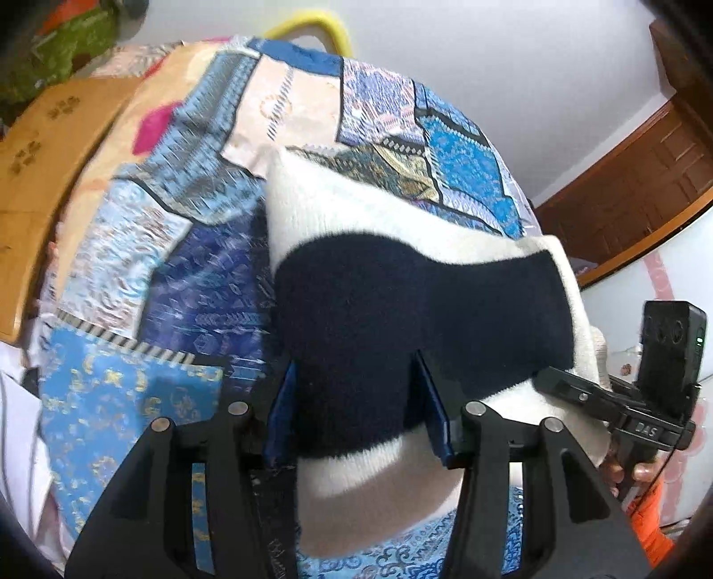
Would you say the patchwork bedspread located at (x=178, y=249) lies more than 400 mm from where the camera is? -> No
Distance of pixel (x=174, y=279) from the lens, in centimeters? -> It's 18.2 cm away.
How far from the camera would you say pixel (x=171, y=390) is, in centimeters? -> Around 15.3 cm.
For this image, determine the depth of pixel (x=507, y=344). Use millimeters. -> Maybe 143 mm.
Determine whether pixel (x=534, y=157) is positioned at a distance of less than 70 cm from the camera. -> No
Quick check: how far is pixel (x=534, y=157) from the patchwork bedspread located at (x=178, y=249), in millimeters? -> Best guess: 2216 mm.
